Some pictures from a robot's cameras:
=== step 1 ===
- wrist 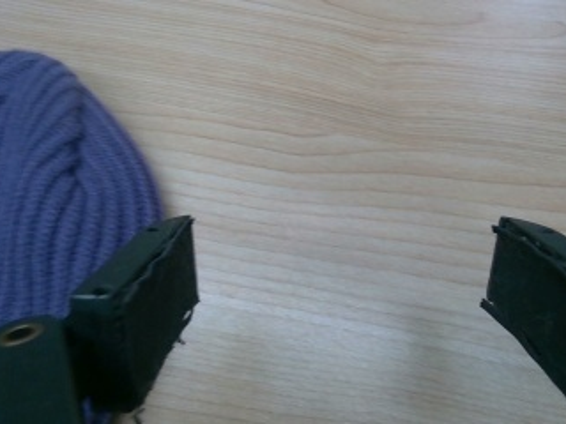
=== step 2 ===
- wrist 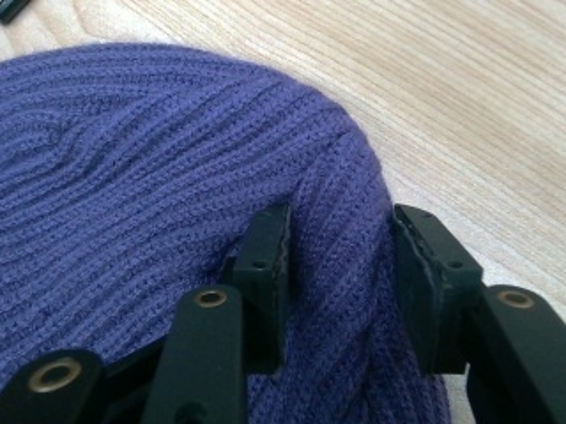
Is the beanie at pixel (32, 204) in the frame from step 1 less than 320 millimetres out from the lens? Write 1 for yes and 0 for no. 1
